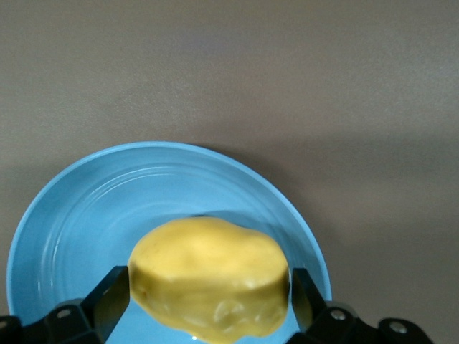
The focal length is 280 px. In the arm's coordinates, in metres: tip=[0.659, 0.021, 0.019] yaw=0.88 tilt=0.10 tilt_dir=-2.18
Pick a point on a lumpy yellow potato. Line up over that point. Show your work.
Lumpy yellow potato: at (209, 276)
Spot straight below the gripper: (213, 274)
Offset right in the picture ≈ 0.003 m
Offset up in the picture ≈ 0.013 m
Picture right, in the arm's axes = (cos(yaw), sin(yaw)) = (cos(0.88), sin(0.88)) = (0.637, 0.771)
Picture up, in the arm's axes = (-sin(yaw), cos(yaw)) = (-0.771, 0.637)
Move = offset right · picture right + offset up · picture up = 0.003 · (0.637, 0.771) + 0.013 · (-0.771, 0.637) = (-0.008, 0.011) m
Target = tip + move = (0.659, 0.021) + (-0.008, 0.011) = (0.651, 0.032) m
Length of the move = √((-0.008)² + 0.011²) = 0.014 m
Lined up before moving (within 0.02 m)? 0.014 < 0.02, so yes
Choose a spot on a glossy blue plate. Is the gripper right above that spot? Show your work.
Glossy blue plate: at (80, 228)
Spot straight below the gripper: (213, 274)
Offset right in the picture ≈ -0.086 m
Offset up in the picture ≈ 0.024 m
Picture right, in the arm's axes = (cos(yaw), sin(yaw)) = (cos(0.88), sin(0.88)) = (0.637, 0.771)
Picture up, in the arm's axes = (-sin(yaw), cos(yaw)) = (-0.771, 0.637)
Move = offset right · picture right + offset up · picture up = -0.086 · (0.637, 0.771) + 0.024 · (-0.771, 0.637) = (-0.073, -0.051) m
Target = tip + move = (0.659, 0.021) + (-0.073, -0.051) = (0.586, -0.030) m
Length of the move = √((-0.073)² + (-0.051)²) = 0.089 m
Lined up (within 0.02 m)? 0.089 ≥ 0.02, so no
